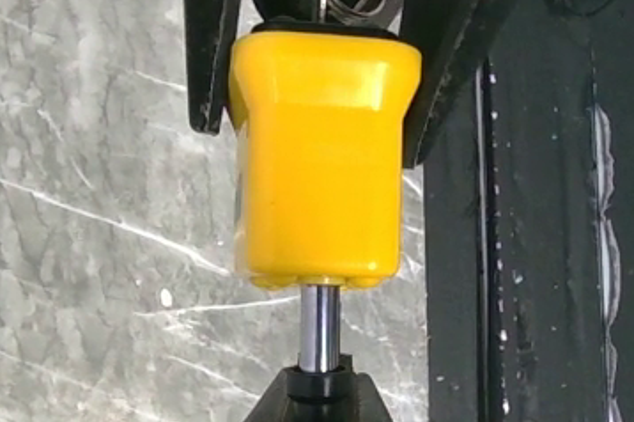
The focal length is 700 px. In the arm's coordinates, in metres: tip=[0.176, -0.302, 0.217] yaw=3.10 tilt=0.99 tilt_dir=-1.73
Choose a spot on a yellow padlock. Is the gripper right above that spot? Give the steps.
Yellow padlock: pixel (319, 93)
Going straight down, the gripper lands at: (274, 380)
Error right in the picture: about -0.010 m (measured in the arm's xy plane; from this camera angle, the point appears right of the landing spot)
Error up in the picture: about 0.043 m
Picture right, in the arm's axes = (cos(yaw), sin(yaw)) = (cos(3.10), sin(3.10)) = (-0.999, 0.042)
Picture up, in the arm's axes = (-sin(yaw), cos(yaw)) = (-0.042, -0.999)
Move = error right * picture right + error up * picture up = -0.010 * (-0.999, 0.042) + 0.043 * (-0.042, -0.999) = (0.008, -0.043) m
Goal = tip + move = (0.176, -0.302) + (0.008, -0.043) = (0.184, -0.345) m
Length of the move = sqrt(0.008^2 + (-0.043)^2) = 0.044 m
Lined up (within 0.02 m)? 0.044 >= 0.02, so no
